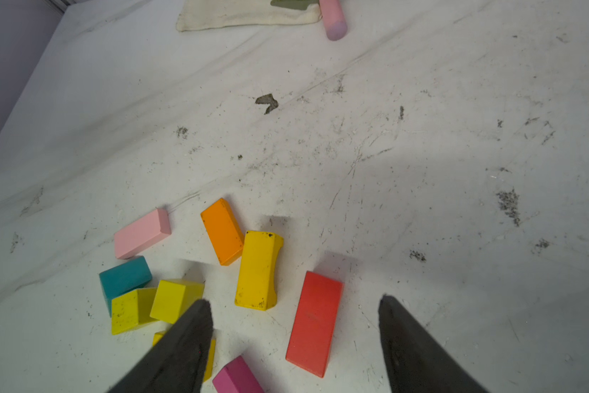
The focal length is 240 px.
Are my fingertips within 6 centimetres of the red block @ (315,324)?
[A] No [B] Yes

[A] No

